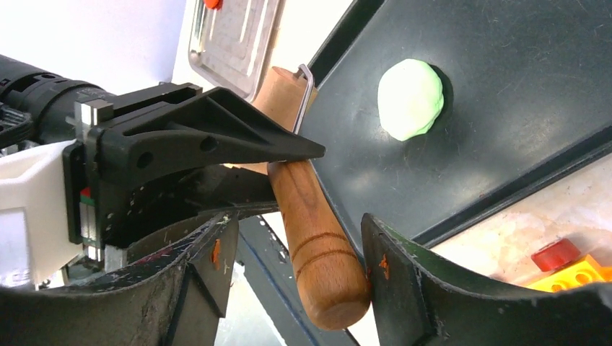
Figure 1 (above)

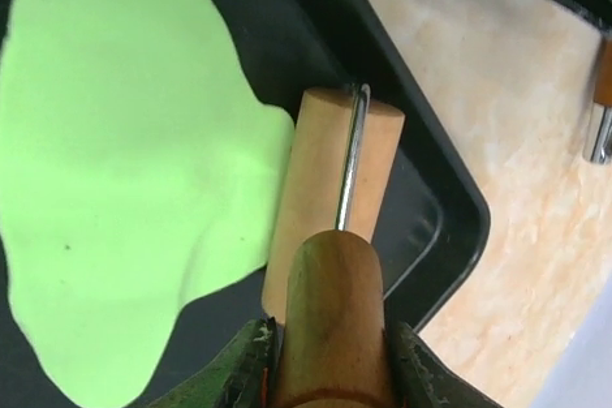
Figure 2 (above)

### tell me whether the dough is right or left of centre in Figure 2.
Left.

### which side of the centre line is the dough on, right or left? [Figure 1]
Right.

